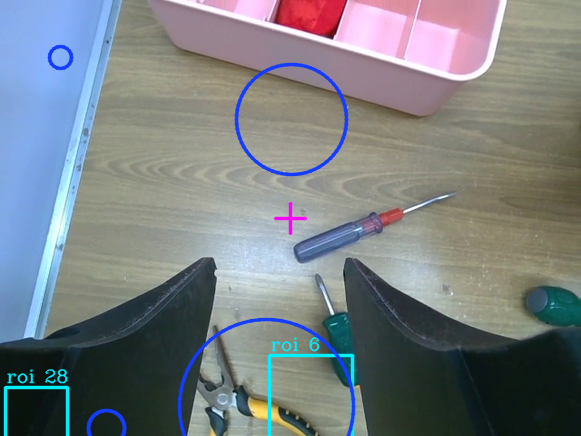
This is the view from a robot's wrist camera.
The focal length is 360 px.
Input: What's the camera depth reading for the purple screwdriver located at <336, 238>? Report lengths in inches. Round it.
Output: 12 inches.
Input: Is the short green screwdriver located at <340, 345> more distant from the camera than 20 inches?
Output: Nope.
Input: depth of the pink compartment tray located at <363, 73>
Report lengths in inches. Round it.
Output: 12 inches.
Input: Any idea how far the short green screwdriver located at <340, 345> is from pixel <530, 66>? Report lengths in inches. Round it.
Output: 13 inches.
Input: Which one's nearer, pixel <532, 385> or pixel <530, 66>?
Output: Pixel <532, 385>.
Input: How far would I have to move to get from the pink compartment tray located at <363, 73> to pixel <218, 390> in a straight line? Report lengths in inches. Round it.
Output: 12 inches.
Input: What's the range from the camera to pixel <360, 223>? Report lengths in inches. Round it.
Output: 13 inches.
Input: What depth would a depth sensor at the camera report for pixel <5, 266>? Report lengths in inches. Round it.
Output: 13 inches.
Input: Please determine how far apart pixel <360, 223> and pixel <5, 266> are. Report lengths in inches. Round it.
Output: 13 inches.
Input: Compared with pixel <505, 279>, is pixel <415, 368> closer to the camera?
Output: Yep.
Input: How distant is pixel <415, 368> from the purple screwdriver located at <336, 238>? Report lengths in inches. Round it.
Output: 10 inches.
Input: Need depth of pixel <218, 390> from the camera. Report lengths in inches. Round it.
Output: 12 inches.
